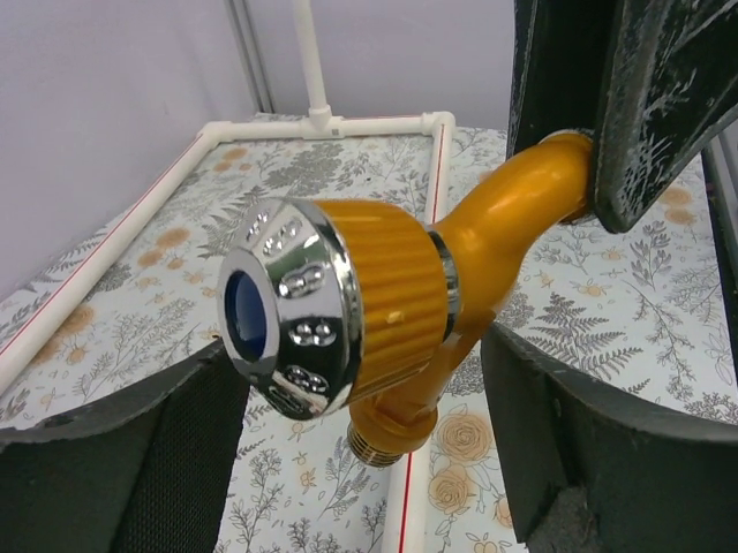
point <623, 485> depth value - 7 centimeters
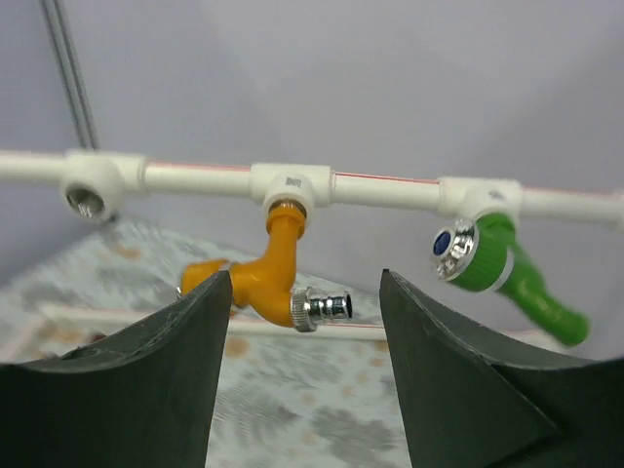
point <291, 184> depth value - 28 centimeters
